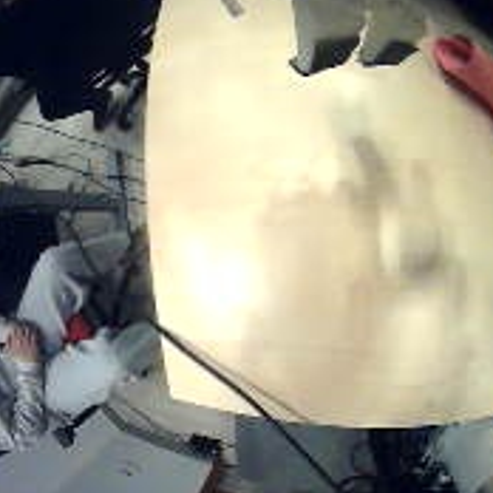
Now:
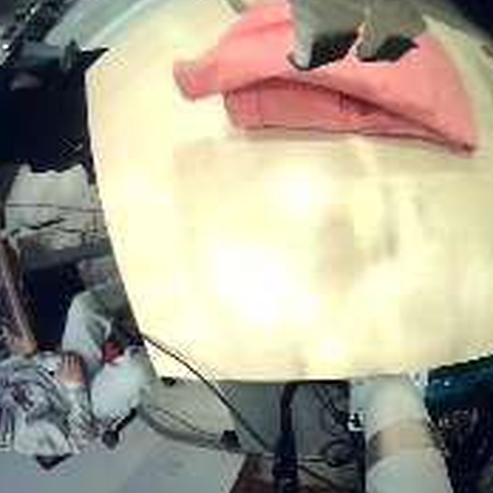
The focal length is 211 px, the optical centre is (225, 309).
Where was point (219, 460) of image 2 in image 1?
[182, 465]
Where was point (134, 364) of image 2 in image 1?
[107, 351]
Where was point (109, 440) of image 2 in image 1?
[61, 438]
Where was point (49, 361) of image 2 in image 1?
[0, 329]
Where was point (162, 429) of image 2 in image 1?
[121, 423]
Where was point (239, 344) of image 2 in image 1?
[363, 371]
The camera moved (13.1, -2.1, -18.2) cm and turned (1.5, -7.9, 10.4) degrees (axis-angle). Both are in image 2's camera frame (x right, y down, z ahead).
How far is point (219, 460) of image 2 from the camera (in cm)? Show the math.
In image 1: (182, 465)
Lens distortion: too large to triangulate
Depth by eye ≈ 150.2 cm
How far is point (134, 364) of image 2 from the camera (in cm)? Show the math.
In image 1: (107, 351)
Lens distortion: too large to triangulate
Depth by eye ≈ 79.0 cm
